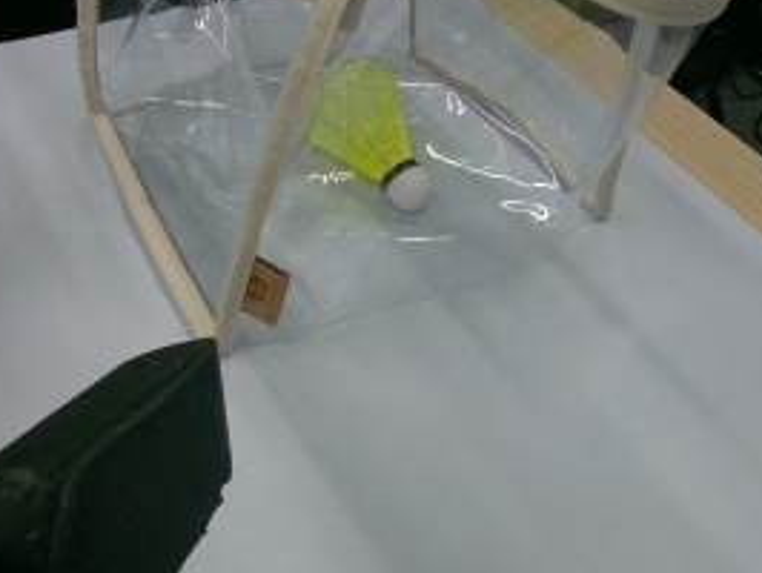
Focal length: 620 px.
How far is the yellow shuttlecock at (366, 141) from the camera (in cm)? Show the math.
True span ≈ 4.8 cm
Edge pixels: (330, 154), (404, 129)
Span in the image = √((404 - 330)² + (154 - 129)²) = 78 px
Distance = focal length · true span / span in the image = 620 · 4.8 / 78 = 38.2 cm
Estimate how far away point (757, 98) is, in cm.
163.8
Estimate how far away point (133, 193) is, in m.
0.339
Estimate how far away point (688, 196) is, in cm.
41.2
